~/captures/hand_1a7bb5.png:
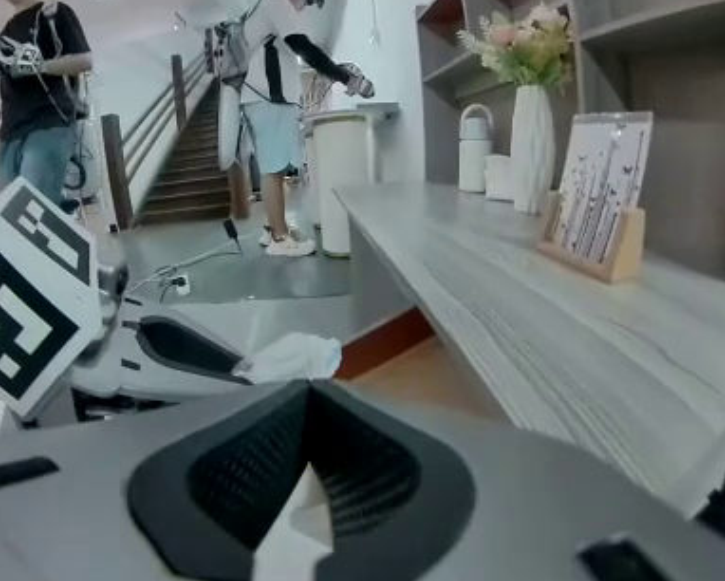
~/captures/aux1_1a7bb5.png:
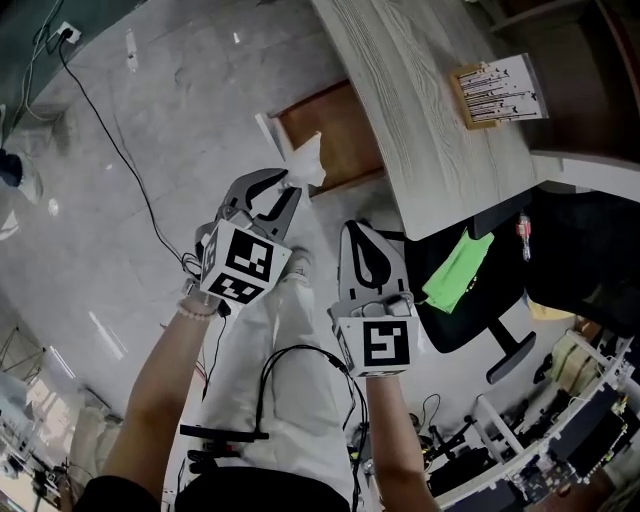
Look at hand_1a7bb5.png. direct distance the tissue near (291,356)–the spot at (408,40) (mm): 1452
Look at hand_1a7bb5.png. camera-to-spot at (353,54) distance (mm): 1968
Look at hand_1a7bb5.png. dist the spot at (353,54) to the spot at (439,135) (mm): 1889
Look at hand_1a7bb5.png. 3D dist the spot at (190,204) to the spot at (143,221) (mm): 604
